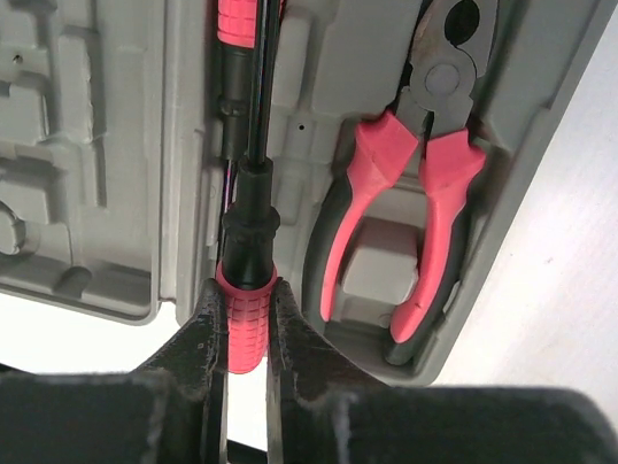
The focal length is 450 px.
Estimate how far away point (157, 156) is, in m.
0.17
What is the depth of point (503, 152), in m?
0.15
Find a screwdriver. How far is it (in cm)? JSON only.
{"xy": [246, 271], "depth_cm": 13.0}
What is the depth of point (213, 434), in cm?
6.1
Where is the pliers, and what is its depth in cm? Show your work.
Location: (427, 116)
Edge pixels: (356, 127), (480, 168)
Size in pixels = √((480 − 356)² + (168 − 127)²) = 131 px
True size ≈ 4.3 cm
Depth = focal length × true size / size in pixels = 450 × 4.3 / 131 = 14.8 cm
